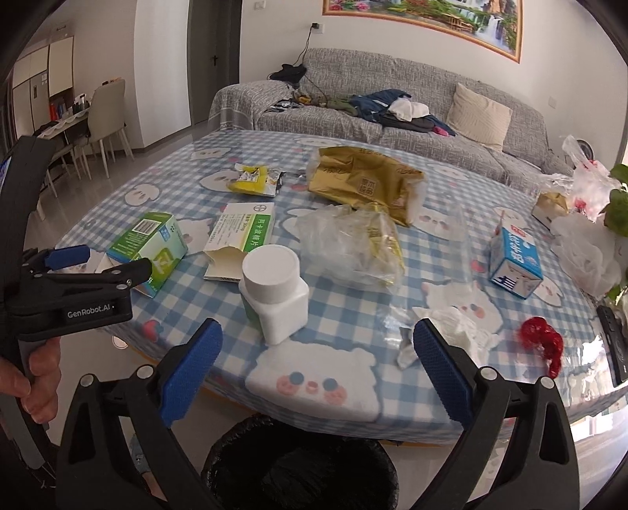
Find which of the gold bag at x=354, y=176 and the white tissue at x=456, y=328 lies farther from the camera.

The gold bag.

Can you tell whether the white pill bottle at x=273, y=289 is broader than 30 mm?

Yes.

